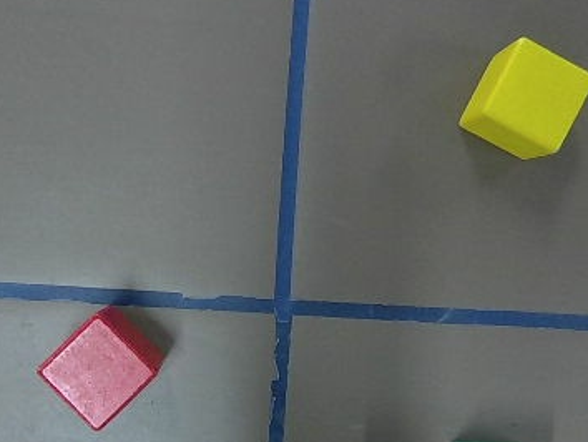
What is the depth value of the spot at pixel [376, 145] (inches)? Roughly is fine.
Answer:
About 19 in
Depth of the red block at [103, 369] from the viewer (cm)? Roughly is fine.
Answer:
About 42 cm
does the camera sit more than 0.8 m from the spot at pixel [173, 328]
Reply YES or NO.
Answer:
NO
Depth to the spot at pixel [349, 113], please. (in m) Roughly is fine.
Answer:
About 0.49 m
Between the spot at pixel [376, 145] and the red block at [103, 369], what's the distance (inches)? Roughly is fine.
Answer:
About 8 in
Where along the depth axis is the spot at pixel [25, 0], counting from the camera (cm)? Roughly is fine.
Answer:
About 47 cm
